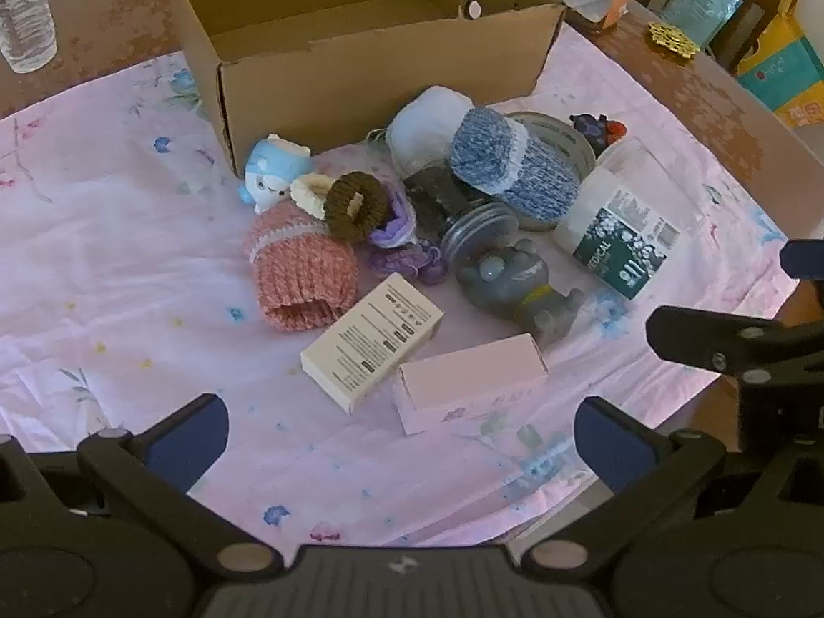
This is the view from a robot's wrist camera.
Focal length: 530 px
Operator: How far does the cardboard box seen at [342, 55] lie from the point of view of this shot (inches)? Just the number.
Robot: 13.1
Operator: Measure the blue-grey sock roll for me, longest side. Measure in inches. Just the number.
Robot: 3.3
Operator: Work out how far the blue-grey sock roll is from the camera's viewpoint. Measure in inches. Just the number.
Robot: 11.8
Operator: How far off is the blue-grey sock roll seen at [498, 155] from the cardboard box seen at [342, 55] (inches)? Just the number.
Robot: 5.0
